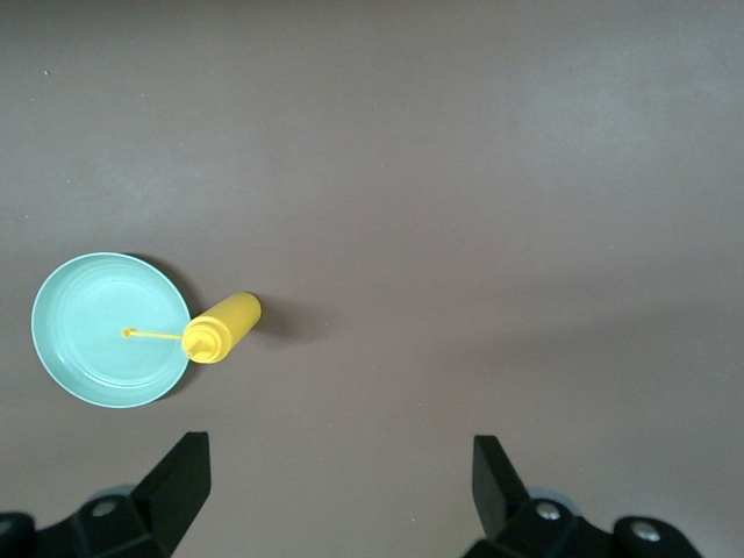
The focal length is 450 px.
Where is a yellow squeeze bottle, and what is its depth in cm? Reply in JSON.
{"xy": [215, 330], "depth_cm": 42.2}
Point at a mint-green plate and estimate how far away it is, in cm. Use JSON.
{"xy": [97, 295], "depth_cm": 56.4}
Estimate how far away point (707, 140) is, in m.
0.538
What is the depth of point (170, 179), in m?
0.545
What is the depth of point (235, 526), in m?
0.618
